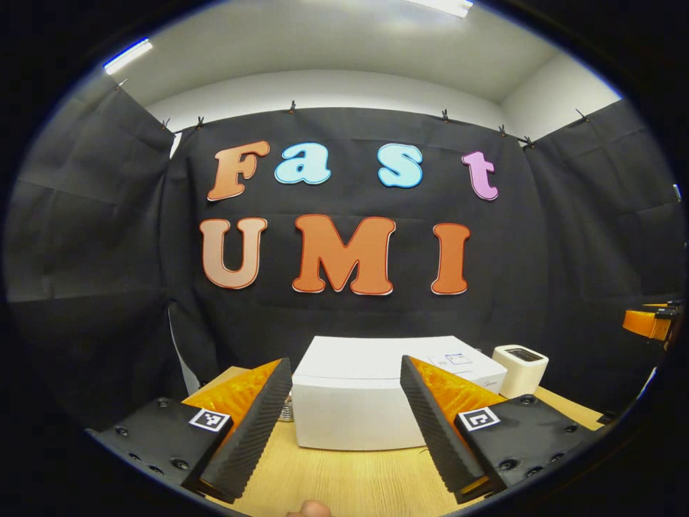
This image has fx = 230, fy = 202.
If I'm looking through this camera, how far away is the toaster at <520, 368>?
Answer: ~44 centimetres
does the white microwave oven at <356, 409> sit further than 57 centimetres away from the lens
Reply YES or NO.
Answer: NO
How much distance separates the camera from the spot at pixel <291, 121>?
Answer: ~92 centimetres
Depth order question: does the spot at pixel <293, 248> come after the spot at pixel <319, 343> going away from the camera? Reply YES or NO.
Answer: YES
